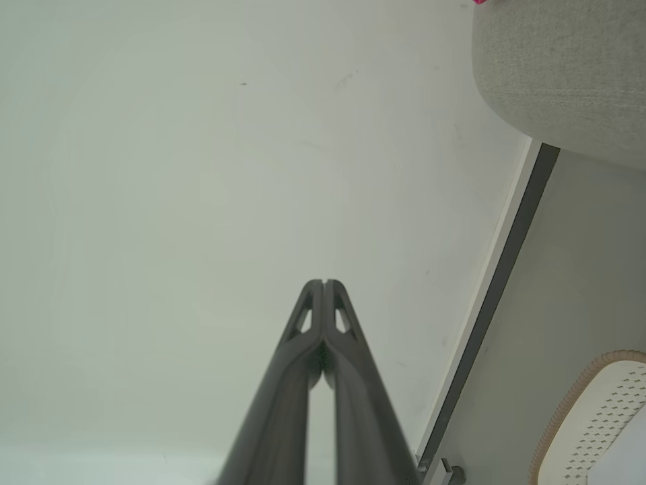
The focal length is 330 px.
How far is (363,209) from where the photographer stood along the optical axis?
66.0 cm

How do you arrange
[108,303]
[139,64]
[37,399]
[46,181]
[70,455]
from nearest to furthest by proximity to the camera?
1. [139,64]
2. [46,181]
3. [108,303]
4. [37,399]
5. [70,455]

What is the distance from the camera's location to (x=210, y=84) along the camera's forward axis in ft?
1.830

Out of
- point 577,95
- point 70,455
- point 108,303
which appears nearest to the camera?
point 577,95

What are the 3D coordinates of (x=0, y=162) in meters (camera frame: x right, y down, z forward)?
(-0.578, -0.144, 0.581)

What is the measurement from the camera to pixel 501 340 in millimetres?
748

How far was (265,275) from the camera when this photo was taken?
711 millimetres

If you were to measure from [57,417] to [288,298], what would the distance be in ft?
2.461

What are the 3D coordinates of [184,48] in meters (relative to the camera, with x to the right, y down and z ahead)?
(-0.219, -0.305, 0.534)

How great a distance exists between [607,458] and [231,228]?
28.11 inches

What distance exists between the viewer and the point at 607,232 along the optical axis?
51.4cm

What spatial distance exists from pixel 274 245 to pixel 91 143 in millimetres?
366

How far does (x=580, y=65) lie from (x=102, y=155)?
67.7 cm

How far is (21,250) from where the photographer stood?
0.652 metres

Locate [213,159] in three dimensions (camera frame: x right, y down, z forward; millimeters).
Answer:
(-198, -149, 608)

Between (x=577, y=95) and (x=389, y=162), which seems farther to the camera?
(x=389, y=162)

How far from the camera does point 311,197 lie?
64.4 centimetres

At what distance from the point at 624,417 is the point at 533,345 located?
0.264 m

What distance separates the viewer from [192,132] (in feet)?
1.925

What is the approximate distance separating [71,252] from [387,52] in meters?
0.706

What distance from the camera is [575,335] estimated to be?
1.814 ft

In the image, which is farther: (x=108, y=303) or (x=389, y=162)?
(x=108, y=303)

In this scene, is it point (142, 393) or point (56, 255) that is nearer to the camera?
point (56, 255)
